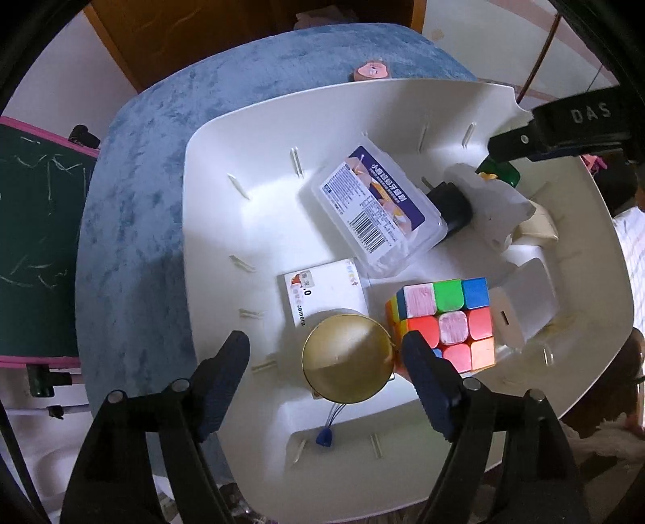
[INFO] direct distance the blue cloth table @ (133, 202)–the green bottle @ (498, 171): 0.383 meters
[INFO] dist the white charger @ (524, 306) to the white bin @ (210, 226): 0.223 meters
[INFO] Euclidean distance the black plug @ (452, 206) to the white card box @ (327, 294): 0.116 meters
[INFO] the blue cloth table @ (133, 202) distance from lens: 0.225 meters
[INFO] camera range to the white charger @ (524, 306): 0.136 meters
